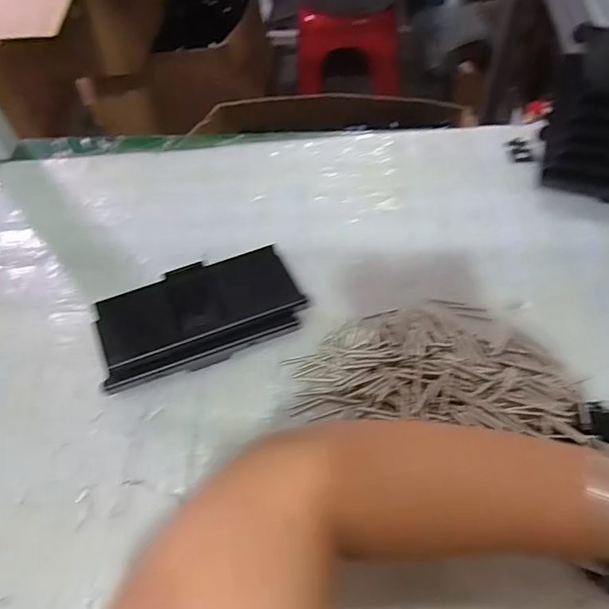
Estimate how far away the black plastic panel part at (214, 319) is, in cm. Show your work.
Edges: (101, 350), (297, 284)
Real span ≈ 17.8 cm
Apparent span = √((297 − 101)² + (350 − 284)²) = 207 px
Focal length ≈ 480 px
Distance from the camera = focal length × real span / apparent span = 480 × 17.8 / 207 = 41.3 cm
